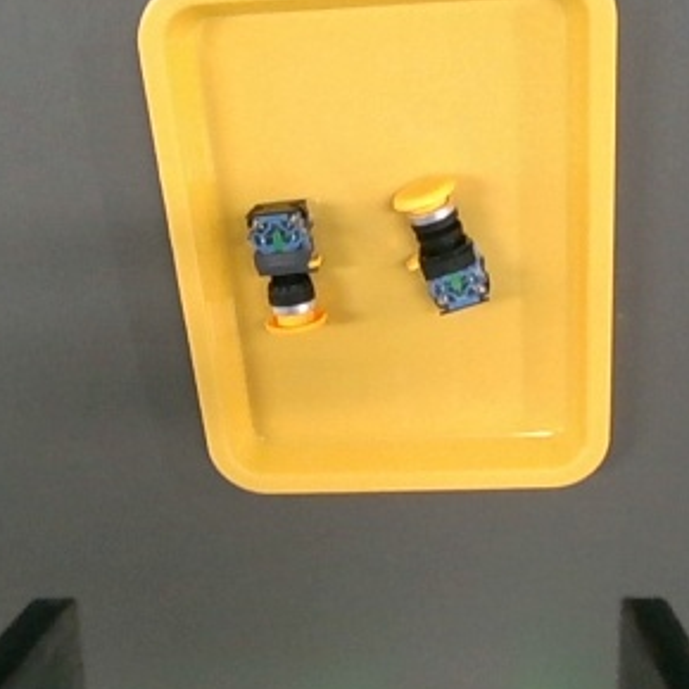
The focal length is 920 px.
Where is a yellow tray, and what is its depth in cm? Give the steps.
Pixel: (326, 84)
Opposite edges: (172, 235), (611, 218)
Apparent size = √((611 - 172)² + (235 - 218)²) = 439 px
Actual size ≈ 26.3 cm
Depth = focal length · actual size / apparent size = 920 · 26.3 / 439 = 55.1 cm
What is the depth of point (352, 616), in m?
0.703
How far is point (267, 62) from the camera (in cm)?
54.4
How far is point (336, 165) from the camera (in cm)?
56.5
